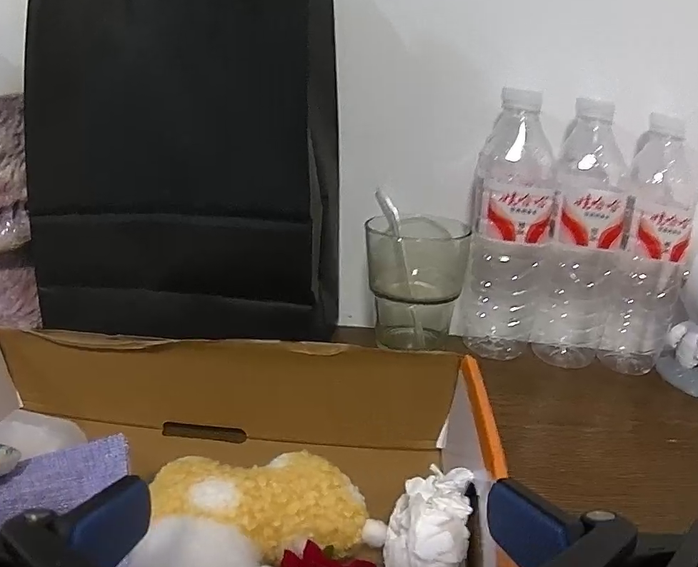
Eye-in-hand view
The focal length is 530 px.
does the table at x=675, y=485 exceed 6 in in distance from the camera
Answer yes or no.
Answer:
Yes
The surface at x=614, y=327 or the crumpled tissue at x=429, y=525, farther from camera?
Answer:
surface at x=614, y=327
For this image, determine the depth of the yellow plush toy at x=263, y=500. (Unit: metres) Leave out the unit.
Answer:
0.203
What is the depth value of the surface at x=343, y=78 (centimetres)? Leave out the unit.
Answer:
43.1
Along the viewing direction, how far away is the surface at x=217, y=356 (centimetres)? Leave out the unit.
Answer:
30.8
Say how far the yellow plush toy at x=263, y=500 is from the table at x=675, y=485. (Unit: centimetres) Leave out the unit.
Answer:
27.0
